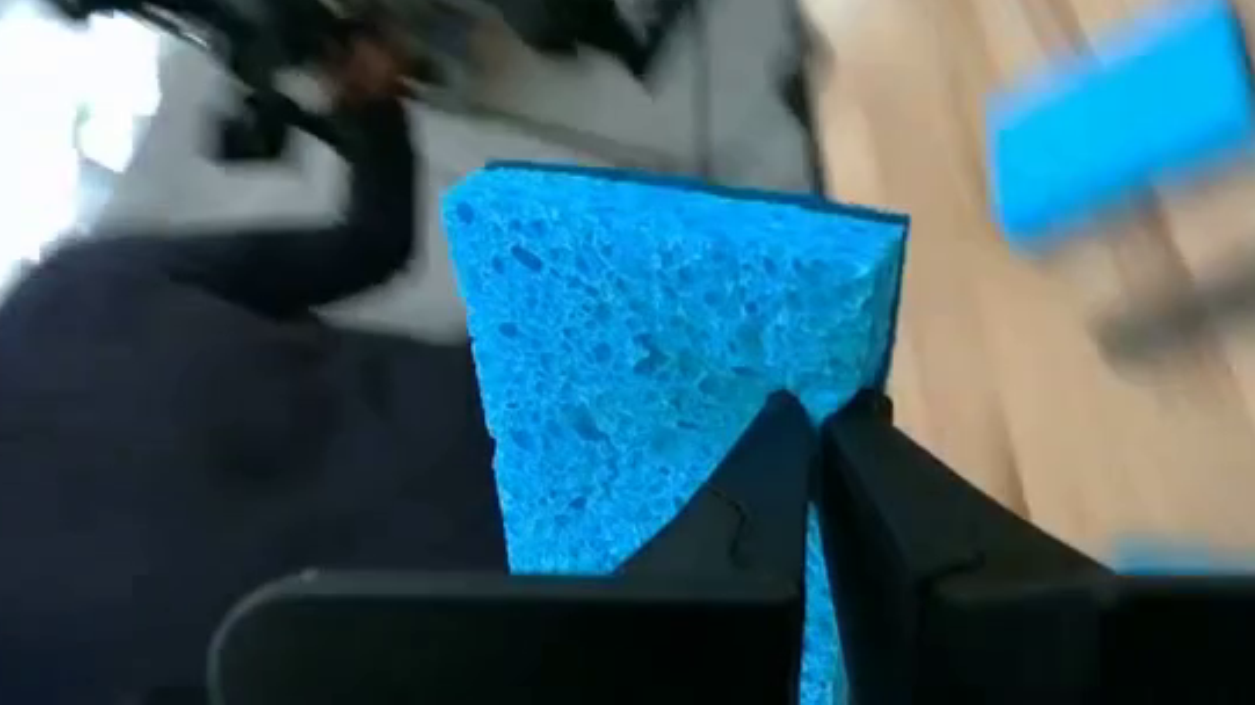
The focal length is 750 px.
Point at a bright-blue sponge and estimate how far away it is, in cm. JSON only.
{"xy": [1135, 114], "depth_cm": 27.8}
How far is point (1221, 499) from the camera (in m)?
0.237
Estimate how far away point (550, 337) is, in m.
0.116
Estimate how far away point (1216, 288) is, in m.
0.253
